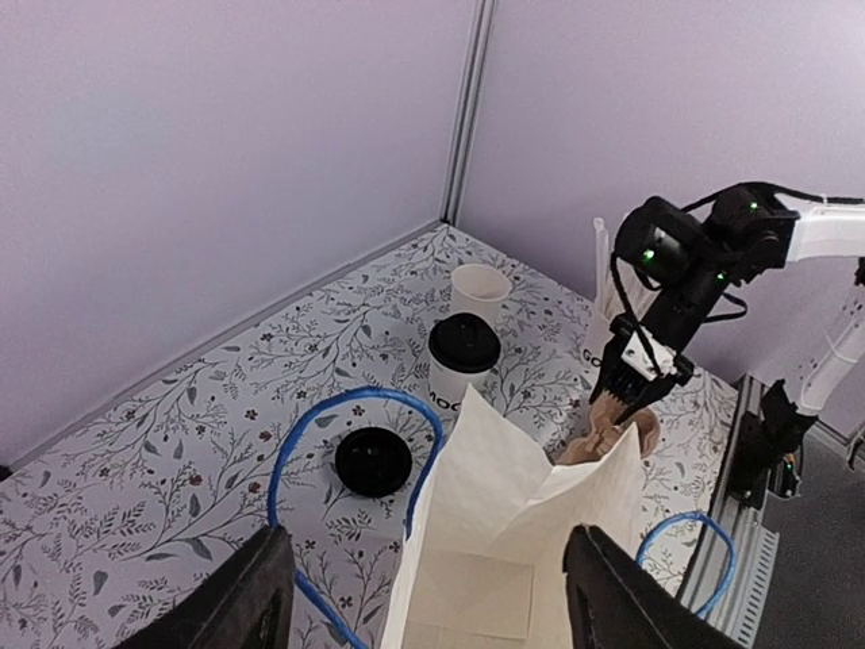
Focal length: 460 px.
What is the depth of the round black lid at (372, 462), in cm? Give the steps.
Real size ~ 8.8 cm
Opposite edges: (335, 462), (411, 462)
Apparent size = 411 - 335 = 76 px
Depth = focal length * real size / apparent size = 460 * 8.8 / 76 = 53.3 cm
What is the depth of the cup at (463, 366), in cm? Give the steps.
Real size ~ 7.8 cm
Opposite edges: (429, 343), (483, 379)
Apparent size = sqrt((483 - 429)**2 + (379 - 343)**2) = 65 px
Depth = focal length * real size / apparent size = 460 * 7.8 / 65 = 55.2 cm
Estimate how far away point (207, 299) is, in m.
0.62
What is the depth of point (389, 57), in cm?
66.0
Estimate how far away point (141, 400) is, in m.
0.54
